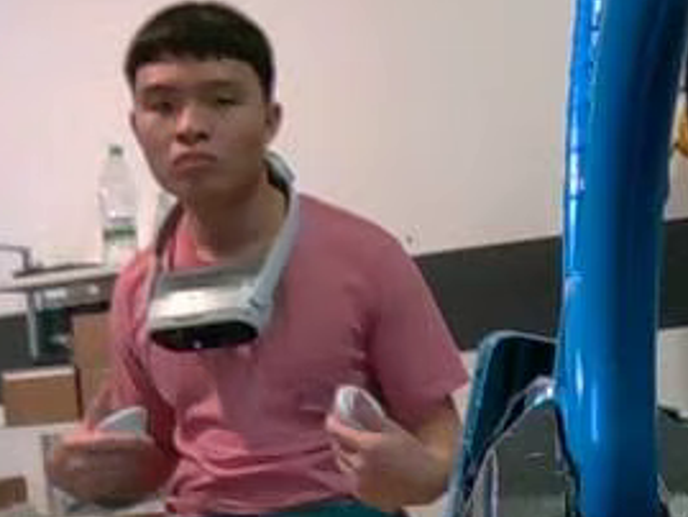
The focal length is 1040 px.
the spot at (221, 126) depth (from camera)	45.9 inches
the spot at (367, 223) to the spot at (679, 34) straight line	47.8 inches
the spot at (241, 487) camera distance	47.3 inches
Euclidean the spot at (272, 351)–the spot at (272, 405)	2.4 inches
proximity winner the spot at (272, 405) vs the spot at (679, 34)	the spot at (679, 34)
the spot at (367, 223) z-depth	50.3 inches
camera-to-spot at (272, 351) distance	47.3 inches
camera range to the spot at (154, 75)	45.9 inches
